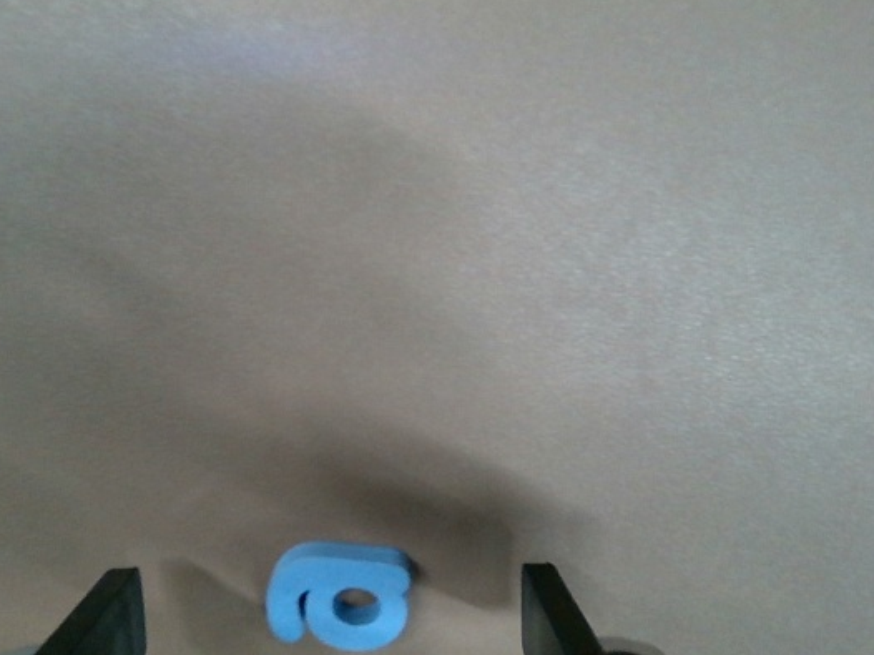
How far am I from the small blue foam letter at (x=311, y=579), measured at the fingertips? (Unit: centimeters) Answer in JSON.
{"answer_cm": 1.6}
